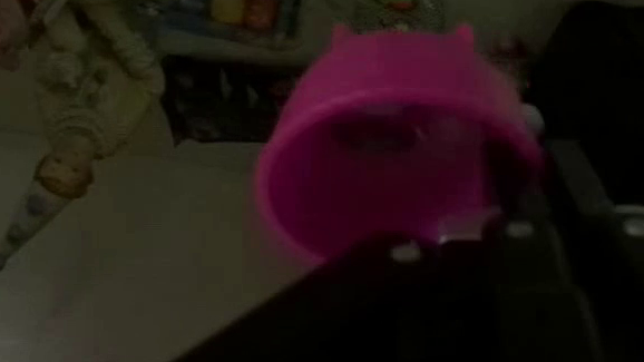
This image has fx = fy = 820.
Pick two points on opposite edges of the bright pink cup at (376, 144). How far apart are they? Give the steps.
Actual size ≈ 5.6 cm
Edges: (270, 221), (489, 64)
Apparent size = √((489 − 270)² + (221 − 64)²) = 269 px
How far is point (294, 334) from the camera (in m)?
0.101
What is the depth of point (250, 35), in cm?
47.9
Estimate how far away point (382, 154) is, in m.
0.195
